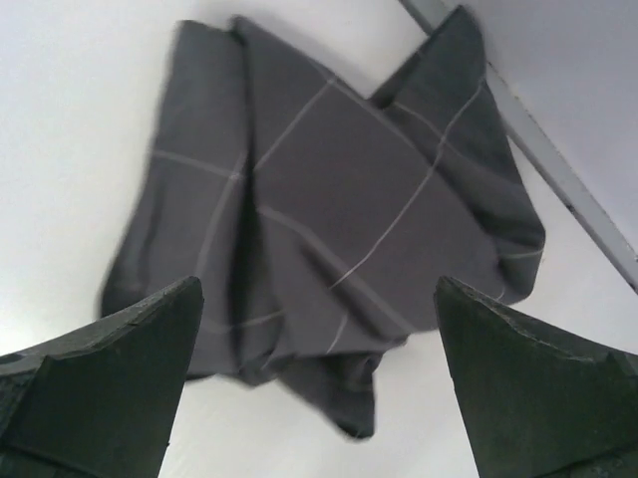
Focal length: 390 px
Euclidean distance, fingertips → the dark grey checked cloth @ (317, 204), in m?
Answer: ~0.091 m
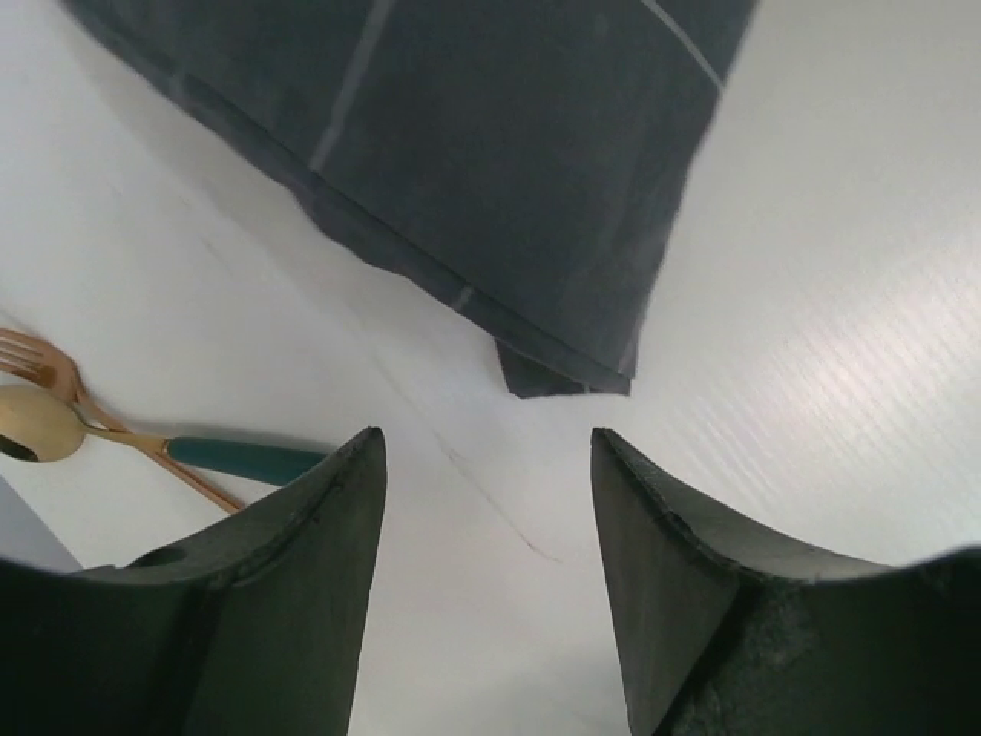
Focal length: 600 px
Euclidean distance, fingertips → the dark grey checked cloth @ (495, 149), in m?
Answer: ~0.070 m
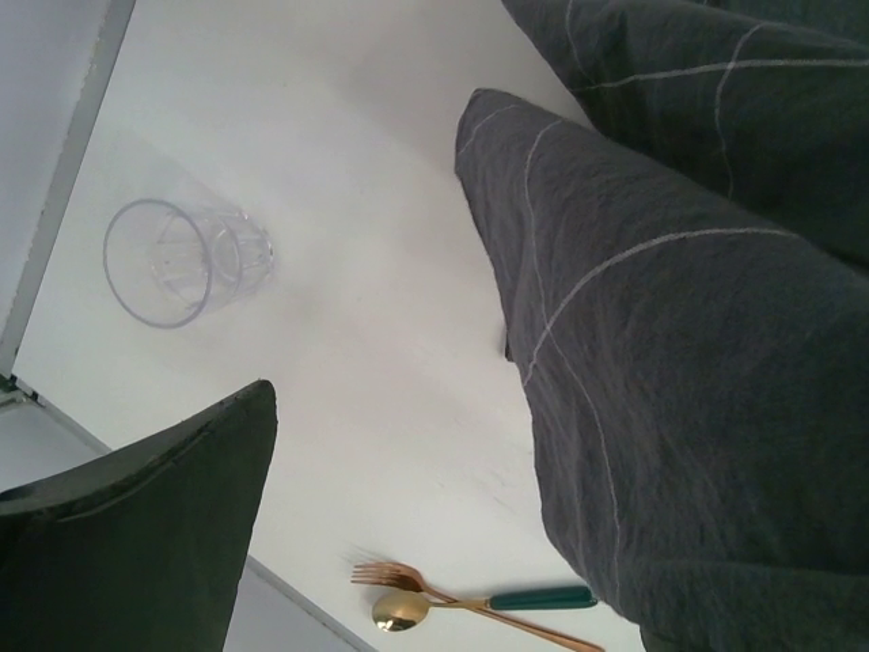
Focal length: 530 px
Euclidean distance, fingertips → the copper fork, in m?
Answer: ~0.363 m
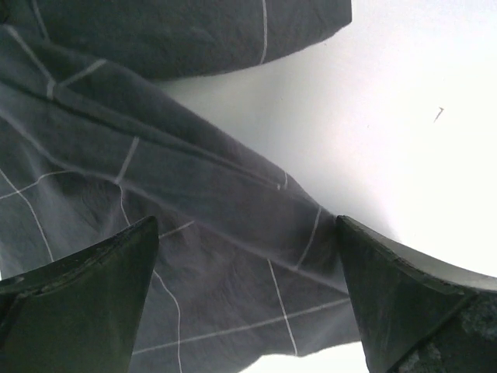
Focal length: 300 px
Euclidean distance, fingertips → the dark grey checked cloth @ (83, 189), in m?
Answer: ~0.173 m
